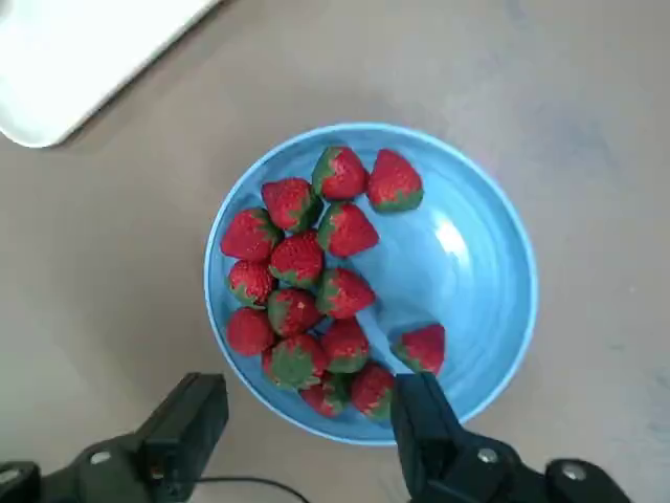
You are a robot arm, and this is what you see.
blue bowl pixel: x=476, y=274
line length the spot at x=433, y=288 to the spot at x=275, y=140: 5.3 inches
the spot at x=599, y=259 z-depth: 9.3 inches
